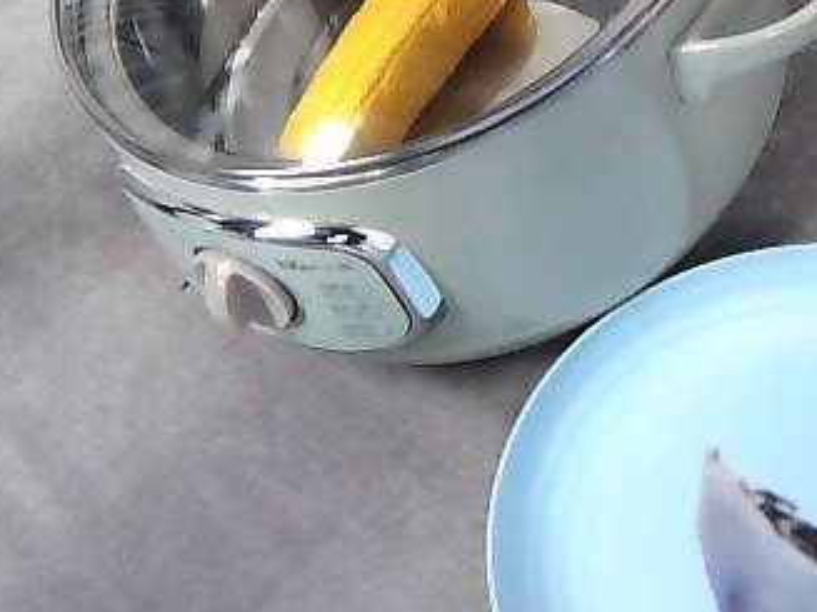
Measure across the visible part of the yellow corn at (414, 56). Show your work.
True size ≈ 4.3 cm
Endpoints: (358, 12), (446, 82)
Apparent size = √((446 − 358)² + (82 − 12)²) = 112 px
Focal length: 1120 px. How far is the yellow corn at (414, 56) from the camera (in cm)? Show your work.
Distance from the camera = focal length × true size / apparent size = 1120 × 4.3 / 112 = 43.0 cm
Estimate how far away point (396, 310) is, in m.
0.357
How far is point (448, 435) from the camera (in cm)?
41.6
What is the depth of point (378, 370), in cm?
44.1
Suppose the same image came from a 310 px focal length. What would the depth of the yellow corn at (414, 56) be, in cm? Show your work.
Distance from the camera = focal length × true size / apparent size = 310 × 4.3 / 112 = 11.9 cm
